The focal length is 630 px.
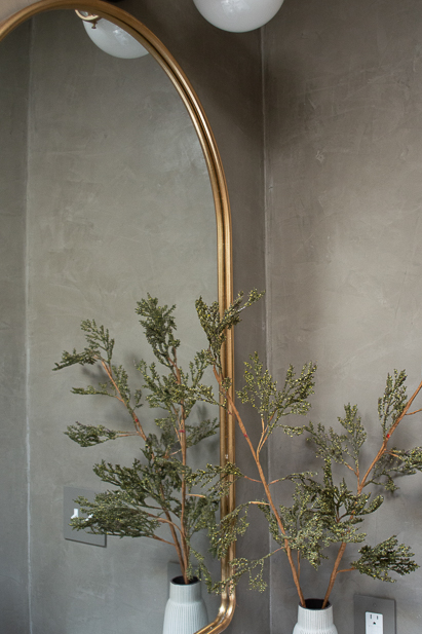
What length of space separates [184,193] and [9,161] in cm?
40

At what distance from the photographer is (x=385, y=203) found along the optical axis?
125cm

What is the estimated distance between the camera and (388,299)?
1231 millimetres

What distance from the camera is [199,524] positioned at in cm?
106

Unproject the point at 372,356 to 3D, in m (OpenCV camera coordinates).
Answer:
(0.32, 0.08, 1.24)

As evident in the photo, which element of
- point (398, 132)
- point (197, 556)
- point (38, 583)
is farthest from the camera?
point (398, 132)

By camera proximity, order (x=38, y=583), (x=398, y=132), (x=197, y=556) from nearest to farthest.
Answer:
(x=38, y=583)
(x=197, y=556)
(x=398, y=132)

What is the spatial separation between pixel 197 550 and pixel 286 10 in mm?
1135

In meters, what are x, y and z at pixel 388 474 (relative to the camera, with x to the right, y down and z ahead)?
(0.34, 0.30, 1.19)

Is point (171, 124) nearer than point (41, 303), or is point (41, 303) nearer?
point (41, 303)

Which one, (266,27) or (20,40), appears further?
(266,27)

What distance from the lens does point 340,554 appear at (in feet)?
3.62

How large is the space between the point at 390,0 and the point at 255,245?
0.56 metres

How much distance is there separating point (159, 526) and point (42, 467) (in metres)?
0.27

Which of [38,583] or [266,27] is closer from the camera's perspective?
[38,583]

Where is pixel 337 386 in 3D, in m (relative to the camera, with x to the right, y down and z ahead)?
(0.26, 0.14, 1.27)

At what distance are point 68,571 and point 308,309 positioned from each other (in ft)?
2.36

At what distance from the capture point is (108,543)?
0.89m

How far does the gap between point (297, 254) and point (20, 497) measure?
0.79 m

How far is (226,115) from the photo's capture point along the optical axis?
1.29 m

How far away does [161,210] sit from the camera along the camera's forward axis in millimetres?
1076

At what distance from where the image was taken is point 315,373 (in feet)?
4.27

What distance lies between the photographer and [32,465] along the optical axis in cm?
79
